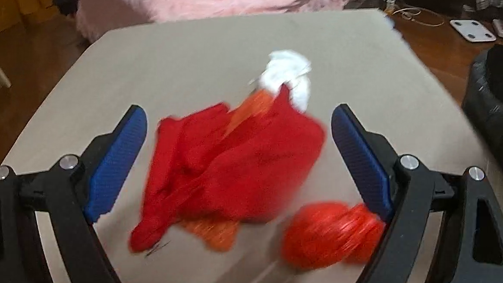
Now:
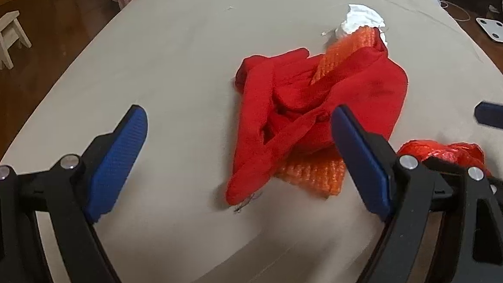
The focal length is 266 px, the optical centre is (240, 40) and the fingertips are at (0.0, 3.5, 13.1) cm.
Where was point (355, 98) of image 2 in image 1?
[234, 170]
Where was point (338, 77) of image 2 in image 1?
[225, 146]
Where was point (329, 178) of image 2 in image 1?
[219, 237]
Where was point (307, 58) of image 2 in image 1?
[226, 113]
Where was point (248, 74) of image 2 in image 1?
[157, 137]
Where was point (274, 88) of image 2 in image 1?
[179, 150]
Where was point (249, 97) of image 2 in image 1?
[156, 158]
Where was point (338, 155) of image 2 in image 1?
[227, 218]
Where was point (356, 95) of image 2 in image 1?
[235, 167]
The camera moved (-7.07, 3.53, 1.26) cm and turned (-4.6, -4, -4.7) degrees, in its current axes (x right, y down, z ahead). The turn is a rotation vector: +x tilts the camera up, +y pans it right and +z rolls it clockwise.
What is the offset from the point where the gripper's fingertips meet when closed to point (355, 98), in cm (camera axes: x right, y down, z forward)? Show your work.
Same point in image 1: (234, 170)
Lens distortion: too large to triangulate
Estimated depth: about 15.5 cm
Right of the camera: about 7.3 cm
Down from the camera: about 3.7 cm
From the fingertips = (right, down, depth) - fingertips = (7.3, 3.7, 15.5) - (0.0, 3.5, 13.1) = (7.3, 0.2, 2.4) cm
Would closing now pinch that exact spot? no
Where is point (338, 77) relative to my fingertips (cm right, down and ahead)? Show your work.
Same point in image 1: (225, 146)
Lens distortion: small
Without the rotation = (225, 146) rotated by (4.6, 4, 4.7) degrees = (236, 121)
Shift in x = 236 - 338 = -102 px
Pixels from centre = 236 - 240 = -4 px
Depth = (focal length * move right - pixels from centre * move ahead) / shift = (266 * (-7.07) - (-4) * 1.26) / (-102) = (-1880.62 - (-5.04)) / (-102) = -1875.58 / (-102) = 18.4 cm
Right of the camera: about 7.2 cm
Down from the camera: about 2.7 cm
From the fingertips = (right, down, depth) - fingertips = (7.2, 2.7, 18.4) - (0.0, 3.5, 13.1) = (7.2, -0.8, 5.3) cm
Would closing now pinch that exact spot? no
